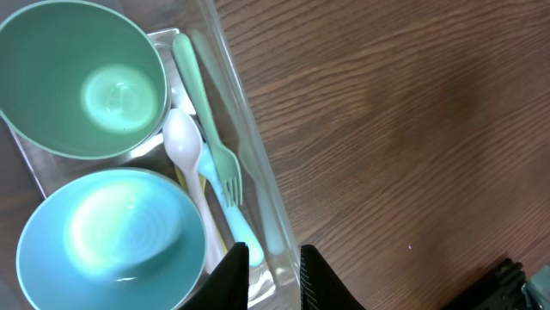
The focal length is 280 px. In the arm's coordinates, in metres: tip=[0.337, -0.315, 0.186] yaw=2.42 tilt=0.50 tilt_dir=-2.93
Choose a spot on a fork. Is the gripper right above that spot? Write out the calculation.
Fork: pixel (226, 160)
Going straight down, the gripper lands at: (215, 179)
Error right in the image ≈ 0.010 m
Error up in the image ≈ 0.018 m
Image right, in the arm's axes = (cos(yaw), sin(yaw)) = (cos(2.42), sin(2.42)) = (-0.751, 0.661)
Image up, in the arm's axes = (-sin(yaw), cos(yaw)) = (-0.661, -0.751)
Move = error right × image right + error up × image up = 0.010 × (-0.751, 0.661) + 0.018 × (-0.661, -0.751) = (-0.019, -0.007) m
New position = tip + move = (0.337, -0.315) + (-0.019, -0.007) = (0.318, -0.322) m
Distance to move = √((-0.019)² + (-0.007)²) = 0.02025 m
Lined up (within 0.02 m)? 0.02025 ≥ 0.02, so no
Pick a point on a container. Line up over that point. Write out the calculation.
Container: pixel (165, 17)
Going straight down, the gripper lands at: (215, 179)
Error right in the image ≈ -0.044 m
Error up in the image ≈ 0.149 m
Image right, in the arm's axes = (cos(yaw), sin(yaw)) = (cos(2.42), sin(2.42)) = (-0.751, 0.661)
Image up, in the arm's axes = (-sin(yaw), cos(yaw)) = (-0.661, -0.751)
Move = error right × image right + error up × image up = -0.044 × (-0.751, 0.661) + 0.149 × (-0.661, -0.751) = (-0.065, -0.141) m
New position = tip + move = (0.337, -0.315) + (-0.065, -0.141) = (0.272, -0.456) m
Distance to move = √((-0.065)² + (-0.141)²) = 0.155 m
Already lined up (within 0.02 m)? 0.155 ≥ 0.02, so no
